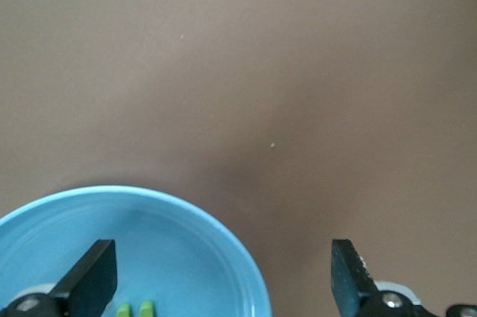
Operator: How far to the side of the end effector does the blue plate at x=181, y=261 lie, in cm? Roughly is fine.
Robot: From here, 3 cm to the left.
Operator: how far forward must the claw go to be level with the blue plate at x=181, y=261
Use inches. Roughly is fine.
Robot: About 3 in, forward only.
